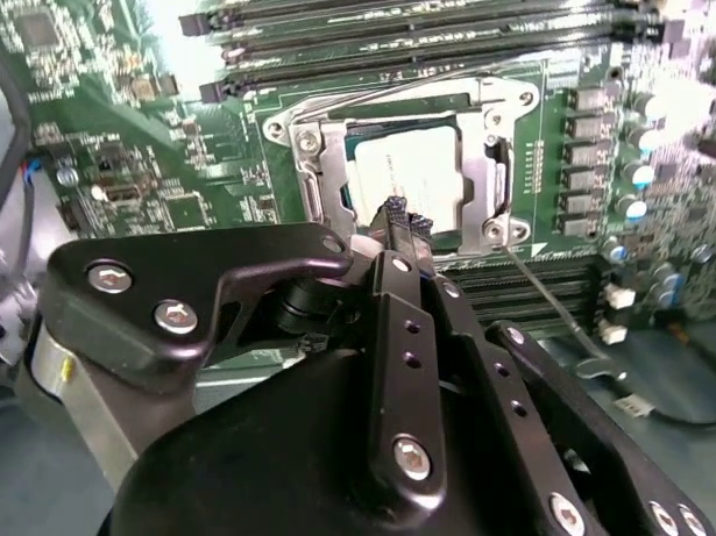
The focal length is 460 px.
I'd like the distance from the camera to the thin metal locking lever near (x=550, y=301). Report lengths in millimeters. 215 mm.
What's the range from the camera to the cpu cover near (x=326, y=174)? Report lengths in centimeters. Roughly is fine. 18 cm.
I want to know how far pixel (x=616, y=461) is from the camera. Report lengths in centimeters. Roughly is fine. 9 cm.
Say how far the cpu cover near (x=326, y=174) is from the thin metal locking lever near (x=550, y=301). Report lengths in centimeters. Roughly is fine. 12 cm.
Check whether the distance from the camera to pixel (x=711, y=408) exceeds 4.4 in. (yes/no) Yes.
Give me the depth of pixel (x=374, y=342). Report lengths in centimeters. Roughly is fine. 8 cm.
